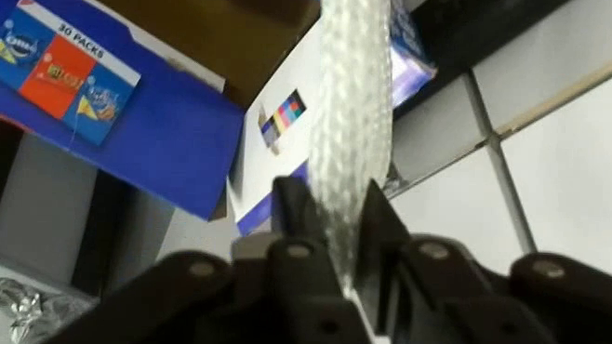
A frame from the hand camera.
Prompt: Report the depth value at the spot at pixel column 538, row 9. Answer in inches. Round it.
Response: 15 in.

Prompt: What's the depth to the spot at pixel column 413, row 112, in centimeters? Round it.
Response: 43 cm.

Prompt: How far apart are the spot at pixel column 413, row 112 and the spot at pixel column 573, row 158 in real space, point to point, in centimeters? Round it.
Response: 11 cm.

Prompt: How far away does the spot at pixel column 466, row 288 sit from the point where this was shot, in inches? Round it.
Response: 5 in.

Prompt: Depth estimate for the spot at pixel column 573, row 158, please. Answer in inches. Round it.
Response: 14 in.

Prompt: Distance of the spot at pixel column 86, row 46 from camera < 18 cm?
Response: No.

